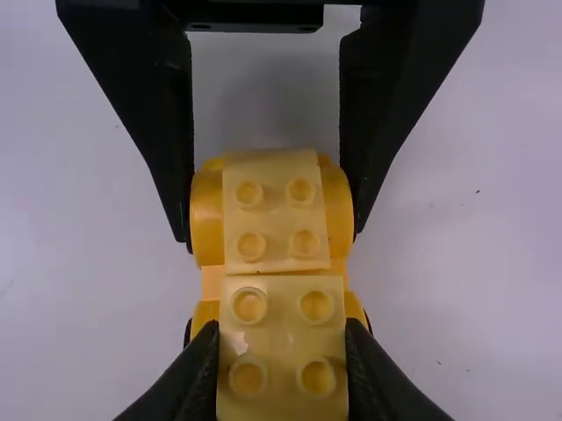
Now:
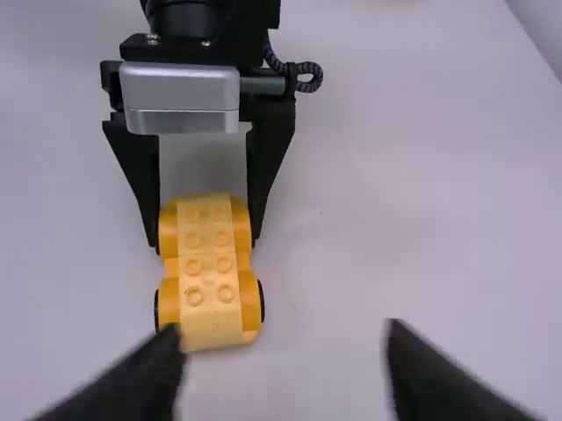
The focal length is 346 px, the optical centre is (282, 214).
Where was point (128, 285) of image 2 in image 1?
[170, 305]
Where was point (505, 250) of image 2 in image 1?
out of view
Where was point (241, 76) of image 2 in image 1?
moved
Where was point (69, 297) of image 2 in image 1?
[84, 322]
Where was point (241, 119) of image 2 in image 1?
moved
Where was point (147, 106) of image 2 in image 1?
moved
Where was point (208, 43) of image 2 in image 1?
moved
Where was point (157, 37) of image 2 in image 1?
moved
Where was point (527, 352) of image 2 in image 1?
out of view
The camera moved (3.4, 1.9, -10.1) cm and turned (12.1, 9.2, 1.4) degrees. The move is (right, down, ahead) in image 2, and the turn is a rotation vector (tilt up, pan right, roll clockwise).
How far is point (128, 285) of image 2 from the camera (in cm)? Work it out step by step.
Match in image 1: (170, 305)
Lens distortion: small
With the camera's turn undone = (170, 305) rotated by (-12.1, -9.2, -1.4) degrees = (95, 403)
Disparity in y = 403 - 285 = 118 px
Pixels from centre = 403 - 214 = 189 px
Depth = (focal length * move down - pixels from centre * move ahead) / disparity = (346 * 1.9 - 189 * (-10.1)) / 118 = (657.4 - (-1908.9)) / 118 = 2566.3 / 118 = 21.7 cm
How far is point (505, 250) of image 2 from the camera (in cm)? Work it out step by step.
Match in image 1: out of view, so can't triangulate
Estimated depth: about 27.4 cm
